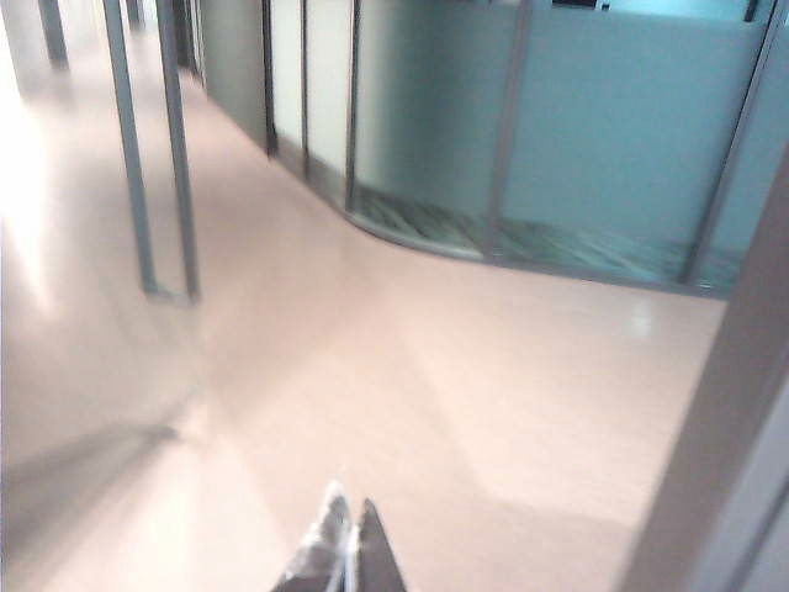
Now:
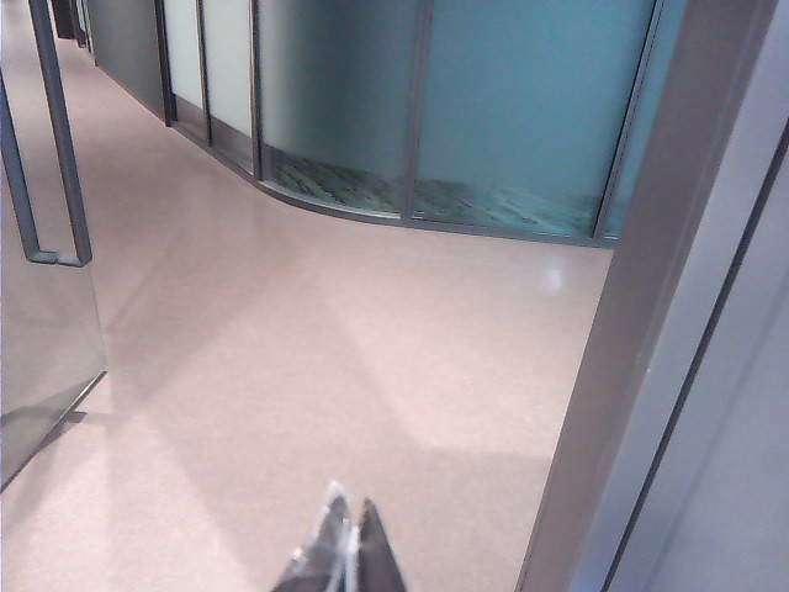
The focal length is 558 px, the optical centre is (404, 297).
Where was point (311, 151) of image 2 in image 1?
[399, 187]
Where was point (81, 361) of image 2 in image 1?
[178, 382]
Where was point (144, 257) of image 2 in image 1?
[240, 283]
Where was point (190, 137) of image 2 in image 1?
[288, 170]
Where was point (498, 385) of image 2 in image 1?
[574, 438]
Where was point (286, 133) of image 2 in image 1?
[377, 170]
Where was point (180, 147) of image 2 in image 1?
[278, 179]
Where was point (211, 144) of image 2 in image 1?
[307, 178]
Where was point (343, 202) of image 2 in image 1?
[427, 237]
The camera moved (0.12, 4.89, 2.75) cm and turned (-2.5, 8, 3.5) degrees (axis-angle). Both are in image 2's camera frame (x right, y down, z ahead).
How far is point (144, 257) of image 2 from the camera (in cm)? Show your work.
Same point in image 1: (240, 283)
Lens distortion: small
With the camera's turn undone = (240, 283) rotated by (2.5, -8, -3.5) degrees = (149, 270)
Parallax in y = 270 - 257 = 13 px
Pixels from centre = 270 - 297 = -27 px
Depth = (focal length * move down - pixels from centre * move ahead) / parallax = (558 * 4.89 - (-27) * 2.75) / 13 = (2728.62 - (-74.25)) / 13 = 2802.87 / 13 = 215.6 cm
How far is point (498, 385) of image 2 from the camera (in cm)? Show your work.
Same point in image 1: (574, 438)
Lens distortion: small
With the camera's turn undone = (574, 438) rotated by (2.5, -8, -3.5) degrees = (498, 400)
Parallax in y = 400 - 385 = 15 px
Pixels from centre = 400 - 297 = 103 px
Depth = (focal length * move down - pixels from centre * move ahead) / parallax = (558 * 4.89 - 103 * 2.75) / 15 = (2728.62 - 283.25) / 15 = 2445.37 / 15 = 163.0 cm
